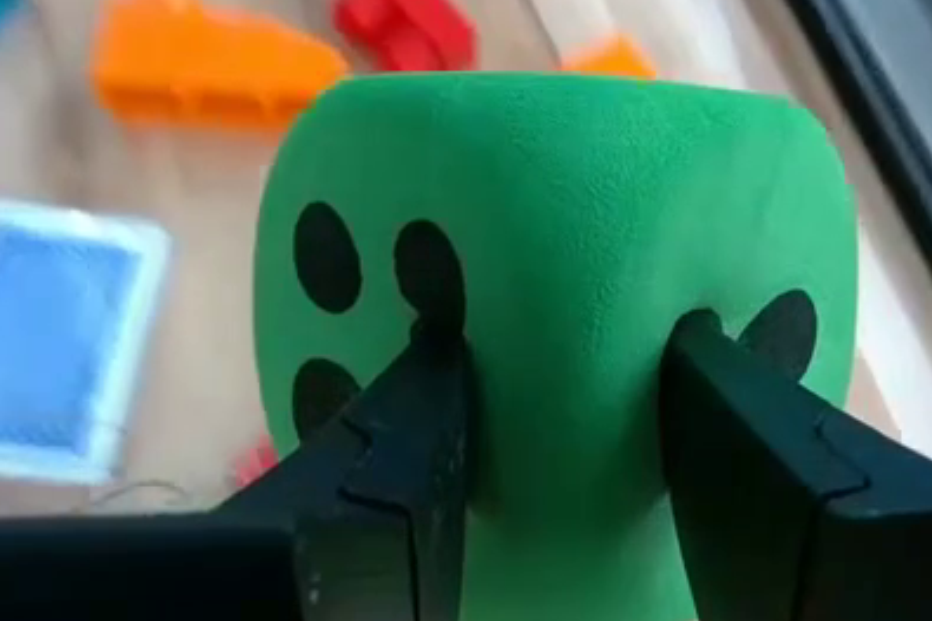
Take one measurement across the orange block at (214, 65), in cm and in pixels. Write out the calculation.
Physical size ≈ 5.0 cm
Edges: (189, 124), (239, 9)
Size in the image = √((239 − 189)² + (124 − 9)²) = 125 px
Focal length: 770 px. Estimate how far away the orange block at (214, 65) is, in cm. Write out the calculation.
Depth = focal length × physical size ÷ size in the image = 770 × 5.0 ÷ 125 = 30.8 cm
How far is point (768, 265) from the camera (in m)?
0.105
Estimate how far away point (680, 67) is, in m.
0.373
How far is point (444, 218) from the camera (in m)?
0.094
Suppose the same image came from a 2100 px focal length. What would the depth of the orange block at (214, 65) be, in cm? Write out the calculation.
Depth = focal length × physical size ÷ size in the image = 2100 × 5.0 ÷ 125 = 84.0 cm
